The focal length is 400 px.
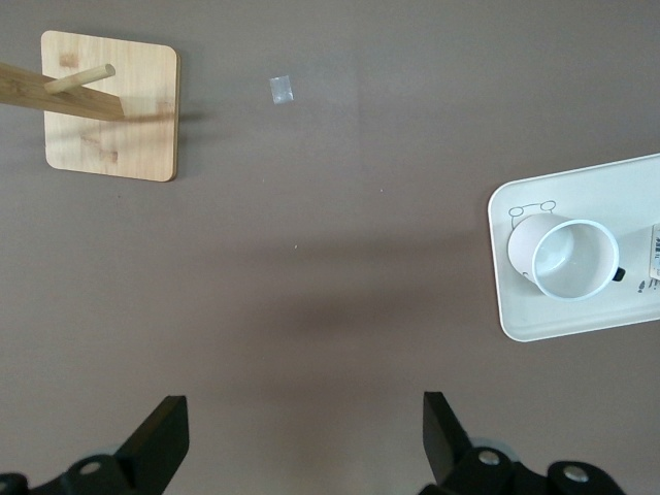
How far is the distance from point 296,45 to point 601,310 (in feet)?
1.729

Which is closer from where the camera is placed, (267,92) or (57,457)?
(267,92)

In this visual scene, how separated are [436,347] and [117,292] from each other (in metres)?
0.450

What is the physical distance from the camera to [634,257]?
52.2 centimetres

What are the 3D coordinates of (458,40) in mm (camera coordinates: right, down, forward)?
(148, -250, 470)

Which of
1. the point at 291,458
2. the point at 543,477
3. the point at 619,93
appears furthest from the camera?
the point at 291,458

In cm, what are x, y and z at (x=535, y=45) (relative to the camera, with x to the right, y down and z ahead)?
(24.0, -24.4, 46.9)

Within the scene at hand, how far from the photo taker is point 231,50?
47.8 cm

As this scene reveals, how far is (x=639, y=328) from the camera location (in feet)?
1.786

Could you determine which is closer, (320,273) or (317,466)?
(320,273)

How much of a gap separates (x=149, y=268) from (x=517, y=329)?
509 millimetres

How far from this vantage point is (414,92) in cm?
48.4

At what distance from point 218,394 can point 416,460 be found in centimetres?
31.2

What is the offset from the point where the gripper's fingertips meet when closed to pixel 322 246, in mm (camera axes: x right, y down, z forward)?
(-4, -69, 364)

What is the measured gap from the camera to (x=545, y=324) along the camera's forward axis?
544mm

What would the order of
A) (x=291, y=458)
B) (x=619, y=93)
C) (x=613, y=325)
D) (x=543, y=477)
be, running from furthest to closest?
(x=291, y=458) → (x=613, y=325) → (x=619, y=93) → (x=543, y=477)

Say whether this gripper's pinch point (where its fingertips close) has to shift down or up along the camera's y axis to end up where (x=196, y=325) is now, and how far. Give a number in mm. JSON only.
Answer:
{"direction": "down", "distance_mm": 40}

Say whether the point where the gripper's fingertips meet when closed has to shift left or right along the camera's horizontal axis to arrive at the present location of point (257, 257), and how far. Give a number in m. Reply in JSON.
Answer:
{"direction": "left", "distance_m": 0.091}

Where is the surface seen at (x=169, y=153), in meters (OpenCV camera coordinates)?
(-0.205, -0.124, 0.499)

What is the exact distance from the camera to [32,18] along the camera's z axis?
475 millimetres

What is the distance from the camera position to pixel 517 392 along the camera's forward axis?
569 millimetres

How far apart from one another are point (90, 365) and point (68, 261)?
0.511ft

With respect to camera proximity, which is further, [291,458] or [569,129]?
[291,458]

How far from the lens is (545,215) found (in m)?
0.507

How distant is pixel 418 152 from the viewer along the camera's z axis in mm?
499

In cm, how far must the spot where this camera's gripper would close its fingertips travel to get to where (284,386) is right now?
43.6

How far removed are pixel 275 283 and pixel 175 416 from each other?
15.90 inches
